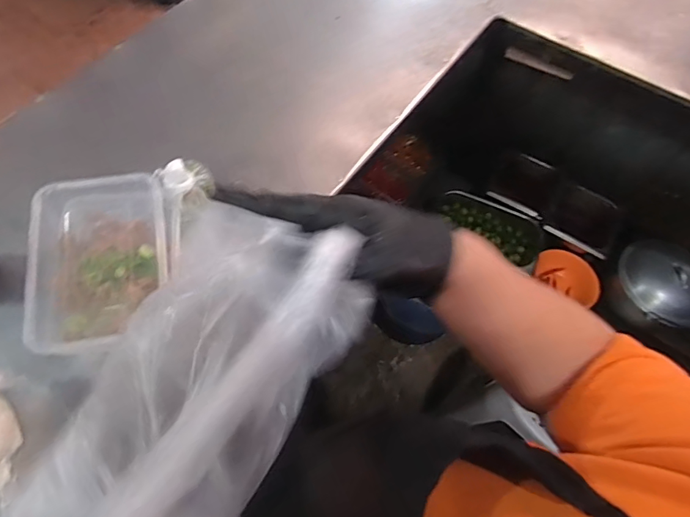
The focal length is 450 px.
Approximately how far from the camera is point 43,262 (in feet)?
1.316

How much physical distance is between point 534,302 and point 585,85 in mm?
977

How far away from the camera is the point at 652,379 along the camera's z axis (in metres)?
0.307

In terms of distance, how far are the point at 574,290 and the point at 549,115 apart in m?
0.452

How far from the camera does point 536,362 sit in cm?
35.3

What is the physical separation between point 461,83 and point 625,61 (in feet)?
1.541

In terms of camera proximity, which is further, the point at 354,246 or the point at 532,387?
the point at 532,387

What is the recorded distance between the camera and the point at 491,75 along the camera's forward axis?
116.1 centimetres

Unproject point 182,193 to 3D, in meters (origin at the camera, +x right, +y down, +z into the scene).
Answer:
(-0.180, -0.072, 0.484)

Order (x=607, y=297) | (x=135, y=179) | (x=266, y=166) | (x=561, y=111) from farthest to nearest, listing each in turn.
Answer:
(x=561, y=111), (x=607, y=297), (x=266, y=166), (x=135, y=179)

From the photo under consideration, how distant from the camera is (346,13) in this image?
77.1 cm

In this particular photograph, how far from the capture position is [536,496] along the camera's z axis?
9.30 inches

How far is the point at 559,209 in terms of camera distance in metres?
1.190

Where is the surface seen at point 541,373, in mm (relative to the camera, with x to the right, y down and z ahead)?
(150, 88, 355)

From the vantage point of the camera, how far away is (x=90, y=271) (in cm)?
40.4

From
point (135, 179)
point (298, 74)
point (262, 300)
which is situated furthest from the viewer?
point (298, 74)

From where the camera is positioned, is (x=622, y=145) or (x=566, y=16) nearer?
(x=566, y=16)

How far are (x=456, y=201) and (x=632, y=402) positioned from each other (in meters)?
0.905

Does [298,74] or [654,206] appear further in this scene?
[654,206]

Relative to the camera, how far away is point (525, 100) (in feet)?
3.879

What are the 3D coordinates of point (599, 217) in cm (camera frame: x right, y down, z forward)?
(63.2, -10.2, 116.4)

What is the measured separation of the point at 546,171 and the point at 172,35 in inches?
37.07

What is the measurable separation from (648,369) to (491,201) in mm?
868
